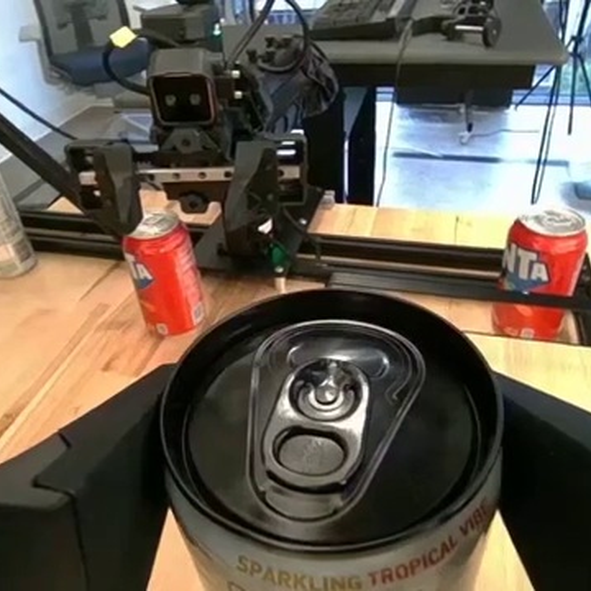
Query: Relative to the lid at (557,220), is the gripper on the right or the left in this photo? Format: JSON
Result: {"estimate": "left"}
Query: To reach the lid at (557,220), does the canned beverage at (330,429) need to go left or right, judging by the image? Format: JSON
Result: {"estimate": "right"}
Query: If the robot picked up the red can at (158,245), which horizontal direction would it need to carry it to reach the lid at (557,220)? Format: JSON
Result: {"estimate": "right"}
Query: Does the lid at (557,220) lie closer to the camera than the canned beverage at (330,429), or farther from it? Format: JSON
Result: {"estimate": "farther"}
